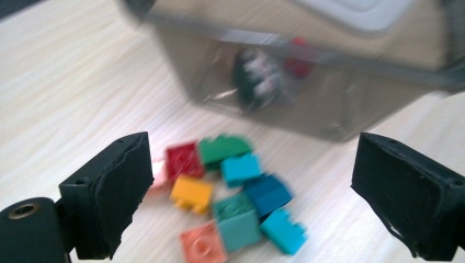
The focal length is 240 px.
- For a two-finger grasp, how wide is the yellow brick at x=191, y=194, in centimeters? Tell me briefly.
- The span of the yellow brick at x=191, y=194 from edge to edge is 3.2 centimeters.
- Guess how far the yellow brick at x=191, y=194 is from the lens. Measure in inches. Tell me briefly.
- The yellow brick at x=191, y=194 appears at a camera distance of 7.8 inches.
